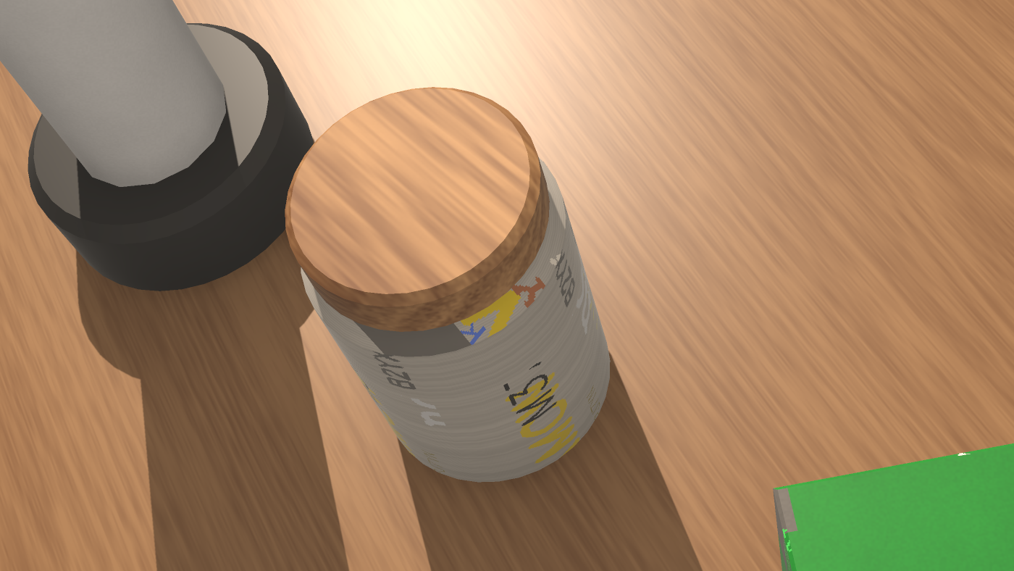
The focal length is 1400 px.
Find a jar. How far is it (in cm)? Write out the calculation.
Location: (451, 281)
Edge pixels: (328, 329), (576, 243)
Size in the image = √((576 - 328)² + (329 - 243)²) = 262 px
Real size ≈ 6.0 cm
Distance from the camera = focal length × real size / size in the image = 1400 × 6.0 / 262 = 32.1 cm
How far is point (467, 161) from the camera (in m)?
0.31
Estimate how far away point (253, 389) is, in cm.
40.7
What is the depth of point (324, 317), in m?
0.32
